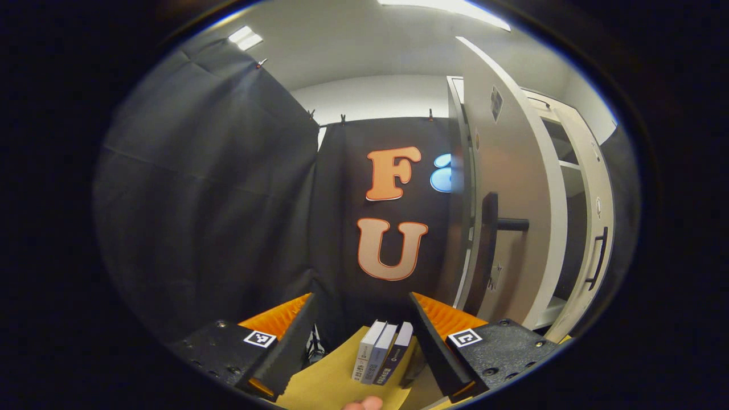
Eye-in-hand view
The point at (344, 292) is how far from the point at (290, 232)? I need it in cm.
Looks like 45.6 cm.
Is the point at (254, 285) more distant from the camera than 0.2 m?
Yes.
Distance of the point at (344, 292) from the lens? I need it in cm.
Somewhere near 86.0 cm.
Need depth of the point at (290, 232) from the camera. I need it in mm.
It's about 743 mm away.
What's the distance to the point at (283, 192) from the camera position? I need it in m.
The camera is 0.705 m from the point at (283, 192).
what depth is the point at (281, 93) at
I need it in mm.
Around 598 mm.
